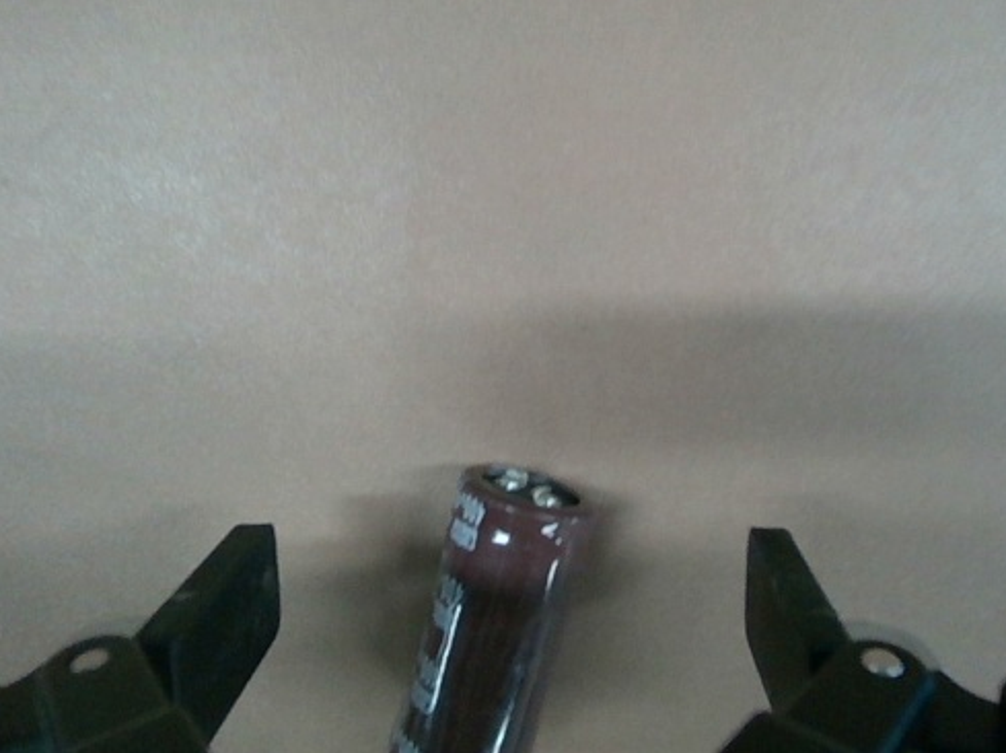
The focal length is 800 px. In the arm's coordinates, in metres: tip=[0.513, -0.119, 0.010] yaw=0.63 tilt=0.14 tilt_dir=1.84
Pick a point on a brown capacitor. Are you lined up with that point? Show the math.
Brown capacitor: pixel (521, 527)
Spot straight below the gripper: (511, 571)
Error right in the picture ≈ 0.002 m
Error up in the picture ≈ 0.011 m
Picture right, in the arm's axes = (cos(yaw), sin(yaw)) = (cos(0.63), sin(0.63)) = (0.808, 0.589)
Picture up, in the arm's axes = (-sin(yaw), cos(yaw)) = (-0.589, 0.808)
Move = error right × picture right + error up × picture up = 0.002 × (0.808, 0.589) + 0.011 × (-0.589, 0.808) = (-0.005, 0.010) m
Target = tip + move = (0.513, -0.119) + (-0.005, 0.010) = (0.508, -0.109) m
Distance to move = √((-0.005)² + 0.010²) = 0.011 m
Lined up (within 0.02 m)? 0.011 < 0.02, so yes
